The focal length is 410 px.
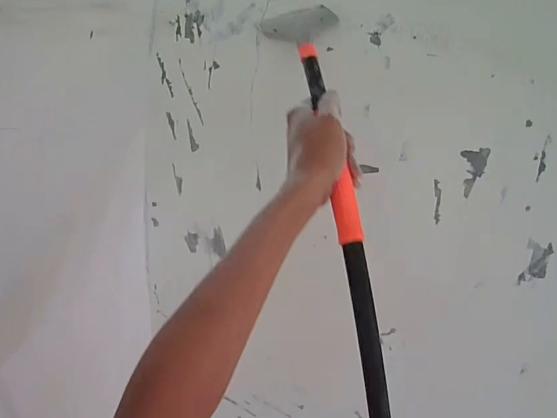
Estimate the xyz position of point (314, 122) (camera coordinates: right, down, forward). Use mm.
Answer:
(35, -87, 399)

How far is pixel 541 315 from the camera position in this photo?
1.736ft

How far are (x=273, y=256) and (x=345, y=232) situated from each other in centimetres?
8.3

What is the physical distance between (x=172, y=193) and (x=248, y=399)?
0.487 m

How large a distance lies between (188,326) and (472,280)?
0.426 m

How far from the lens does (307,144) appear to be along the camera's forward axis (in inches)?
15.52

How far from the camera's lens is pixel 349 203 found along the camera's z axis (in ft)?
1.328

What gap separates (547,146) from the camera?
0.447m

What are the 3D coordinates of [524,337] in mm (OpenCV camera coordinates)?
(404, 193, 553)

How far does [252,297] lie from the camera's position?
0.346 meters

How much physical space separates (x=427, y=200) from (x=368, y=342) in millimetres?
248

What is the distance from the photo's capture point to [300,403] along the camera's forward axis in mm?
786

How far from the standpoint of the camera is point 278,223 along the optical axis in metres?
0.361

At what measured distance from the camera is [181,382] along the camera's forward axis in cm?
30.7

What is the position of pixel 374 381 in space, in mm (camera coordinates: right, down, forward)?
(92, 161, 353)

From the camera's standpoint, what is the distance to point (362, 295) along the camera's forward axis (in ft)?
1.257
